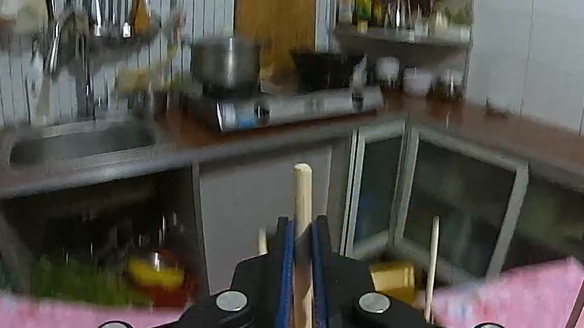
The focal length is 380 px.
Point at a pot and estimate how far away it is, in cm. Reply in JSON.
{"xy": [224, 61], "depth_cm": 120.4}
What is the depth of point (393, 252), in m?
1.670
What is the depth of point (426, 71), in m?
2.008
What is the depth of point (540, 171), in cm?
107.5
